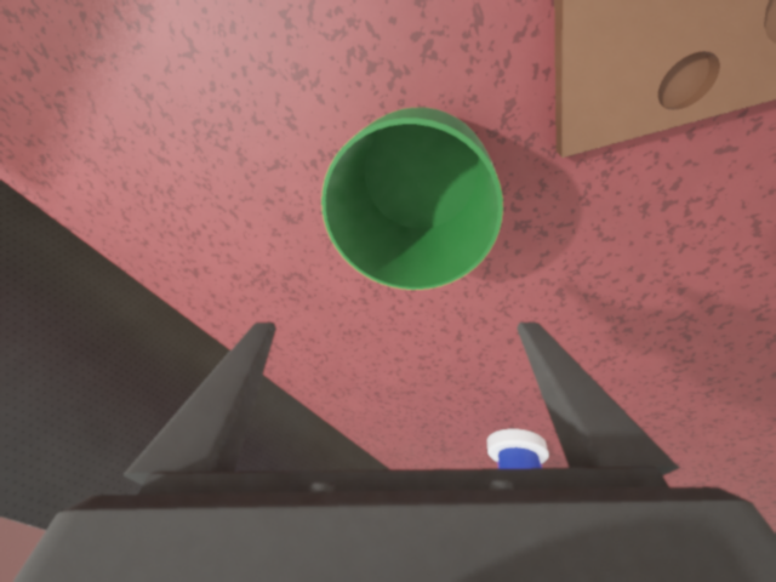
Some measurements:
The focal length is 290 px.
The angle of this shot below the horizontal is 49°.
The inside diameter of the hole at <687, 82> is 1 inch.
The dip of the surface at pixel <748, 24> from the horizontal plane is 0°.
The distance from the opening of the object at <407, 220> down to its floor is 3 inches.
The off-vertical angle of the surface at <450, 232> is 9°.
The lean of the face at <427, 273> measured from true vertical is 1°.
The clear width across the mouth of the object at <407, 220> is 4 inches.
